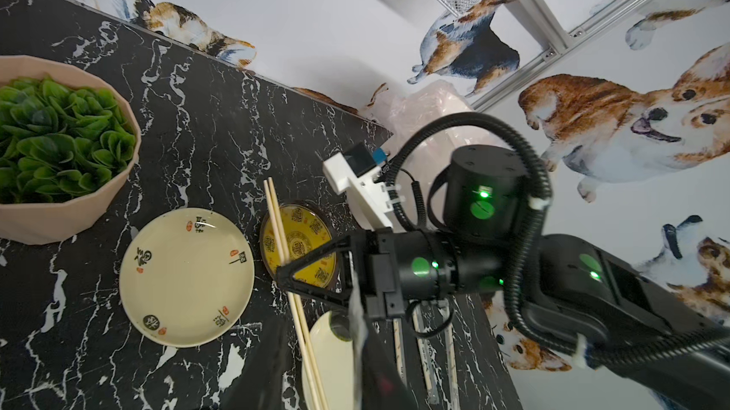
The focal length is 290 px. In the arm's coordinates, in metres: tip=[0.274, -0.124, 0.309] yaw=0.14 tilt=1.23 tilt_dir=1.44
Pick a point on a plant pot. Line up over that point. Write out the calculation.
Plant pot: at (32, 220)
Where the gripper would land: (143, 386)
Offset right in the image ≈ -0.126 m
Offset up in the image ≈ 0.088 m
Image right, in the arm's axes = (cos(yaw), sin(yaw)) = (cos(0.14), sin(0.14)) = (0.990, 0.140)
Image up, in the arm's axes = (-sin(yaw), cos(yaw)) = (-0.140, 0.990)
Move = offset right × image right + offset up × image up = -0.126 × (0.990, 0.140) + 0.088 × (-0.140, 0.990) = (-0.137, 0.069) m
Target = tip + move = (0.274, -0.124) + (-0.137, 0.069) = (0.137, -0.055) m
Distance to move = √((-0.137)² + 0.069²) = 0.153 m
Already lined up (within 0.02 m)? 0.153 ≥ 0.02, so no
